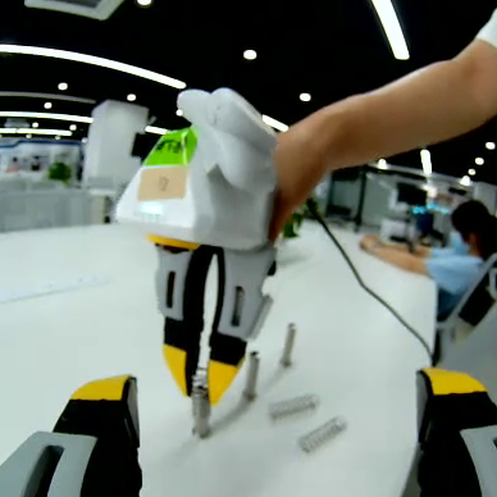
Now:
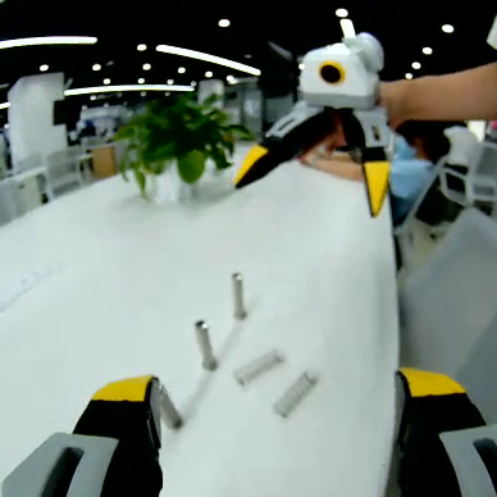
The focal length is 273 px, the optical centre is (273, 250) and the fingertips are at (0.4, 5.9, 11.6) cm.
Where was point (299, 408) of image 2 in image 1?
[323, 449]
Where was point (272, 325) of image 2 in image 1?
[312, 377]
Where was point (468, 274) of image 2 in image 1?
[496, 353]
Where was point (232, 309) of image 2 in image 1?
[280, 354]
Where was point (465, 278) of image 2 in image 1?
[494, 356]
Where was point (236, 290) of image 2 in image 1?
[288, 338]
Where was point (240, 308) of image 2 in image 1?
[287, 356]
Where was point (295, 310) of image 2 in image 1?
[336, 369]
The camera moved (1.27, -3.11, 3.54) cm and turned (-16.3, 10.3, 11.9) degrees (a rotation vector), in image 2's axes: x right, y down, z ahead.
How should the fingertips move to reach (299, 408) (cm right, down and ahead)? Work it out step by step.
Same point in image 1: (323, 449)
Lens distortion: too large to triangulate
Depth by eye ≈ 20.8 cm
Right of the camera ≈ 2.3 cm
Down from the camera ≈ 13.9 cm
Offset = (right, down, depth) - fingertips = (2.3, 13.9, 20.8) - (0.4, 5.9, 11.6) = (1.9, 8.0, 9.2) cm
Would closing now pinch that exact spot? no
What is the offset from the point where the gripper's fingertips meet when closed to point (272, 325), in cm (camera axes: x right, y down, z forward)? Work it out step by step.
Same point in image 1: (312, 377)
Lens distortion: too large to triangulate
Depth by eye ≈ 30.4 cm
Right of the camera ≈ -0.1 cm
Down from the camera ≈ 8.7 cm
Offset = (right, down, depth) - fingertips = (-0.1, 8.7, 30.4) - (0.4, 5.9, 11.6) = (-0.5, 2.8, 18.8) cm
Would closing now pinch that exact spot? no
